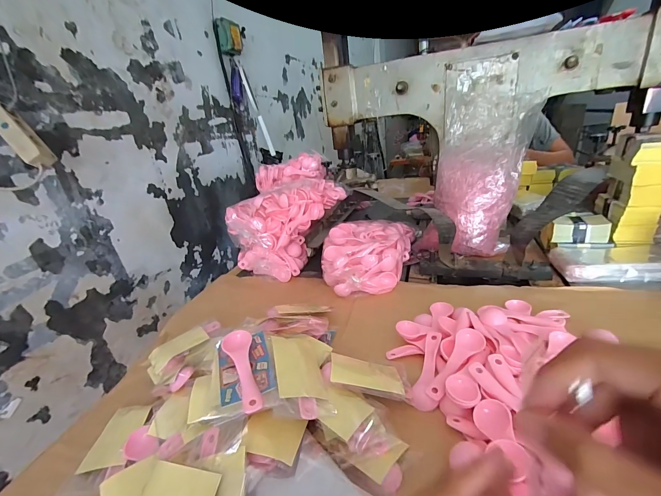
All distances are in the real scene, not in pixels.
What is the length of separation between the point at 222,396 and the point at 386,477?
18.7 centimetres

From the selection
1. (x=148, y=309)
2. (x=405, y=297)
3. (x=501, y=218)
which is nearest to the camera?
(x=405, y=297)

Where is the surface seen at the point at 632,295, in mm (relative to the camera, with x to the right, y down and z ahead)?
(494, 78, 502)

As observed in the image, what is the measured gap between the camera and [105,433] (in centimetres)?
39.0

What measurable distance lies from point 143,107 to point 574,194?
121.6 centimetres

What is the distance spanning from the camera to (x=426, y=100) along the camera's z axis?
75.4 cm

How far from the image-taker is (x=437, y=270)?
2.046 feet

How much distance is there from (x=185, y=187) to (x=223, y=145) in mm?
292

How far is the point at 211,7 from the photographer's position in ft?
4.100

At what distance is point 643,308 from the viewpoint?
46.9 cm

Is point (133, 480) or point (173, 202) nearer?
point (133, 480)

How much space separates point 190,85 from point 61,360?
39.76 inches

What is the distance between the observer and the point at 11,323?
729mm

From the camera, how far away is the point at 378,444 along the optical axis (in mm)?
320

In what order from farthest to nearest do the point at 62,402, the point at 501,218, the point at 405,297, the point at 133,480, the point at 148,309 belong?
the point at 148,309, the point at 62,402, the point at 501,218, the point at 405,297, the point at 133,480

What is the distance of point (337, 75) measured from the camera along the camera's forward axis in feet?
2.588

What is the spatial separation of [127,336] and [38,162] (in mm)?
564

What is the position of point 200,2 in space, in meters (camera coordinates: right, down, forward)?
(-0.495, -0.934, 1.203)

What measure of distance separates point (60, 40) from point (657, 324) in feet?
4.470

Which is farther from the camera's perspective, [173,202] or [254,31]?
[254,31]

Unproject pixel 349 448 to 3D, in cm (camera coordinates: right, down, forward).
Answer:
(1.9, 20.4, 31.0)

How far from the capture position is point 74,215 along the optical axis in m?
0.835

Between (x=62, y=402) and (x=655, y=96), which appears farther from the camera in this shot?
(x=62, y=402)
